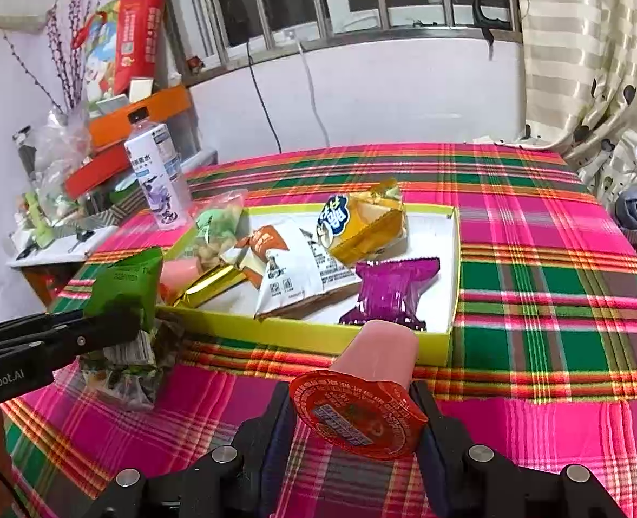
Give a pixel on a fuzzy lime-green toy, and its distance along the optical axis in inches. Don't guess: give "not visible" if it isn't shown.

not visible

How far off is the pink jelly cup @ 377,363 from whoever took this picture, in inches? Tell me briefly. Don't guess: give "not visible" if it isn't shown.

Looks like 4.2in.

